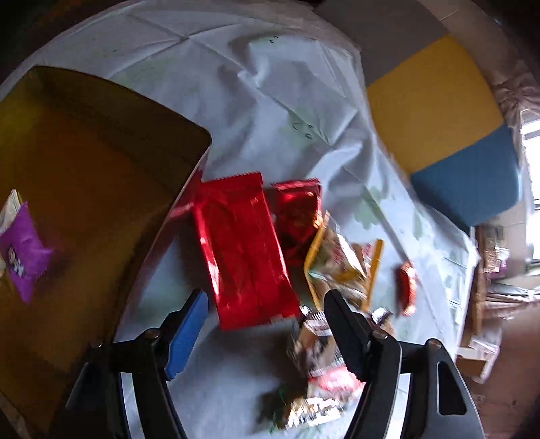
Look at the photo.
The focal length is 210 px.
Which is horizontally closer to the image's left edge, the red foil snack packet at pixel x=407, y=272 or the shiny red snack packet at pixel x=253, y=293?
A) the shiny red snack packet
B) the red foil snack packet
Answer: A) the shiny red snack packet
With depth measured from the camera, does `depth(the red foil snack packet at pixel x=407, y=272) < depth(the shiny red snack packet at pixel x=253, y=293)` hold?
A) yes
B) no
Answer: B) no
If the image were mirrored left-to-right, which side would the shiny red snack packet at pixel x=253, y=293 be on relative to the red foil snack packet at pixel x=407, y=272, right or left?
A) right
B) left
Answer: A) right
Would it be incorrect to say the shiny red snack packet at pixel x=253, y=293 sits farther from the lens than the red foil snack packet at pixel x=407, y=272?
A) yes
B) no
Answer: A) yes
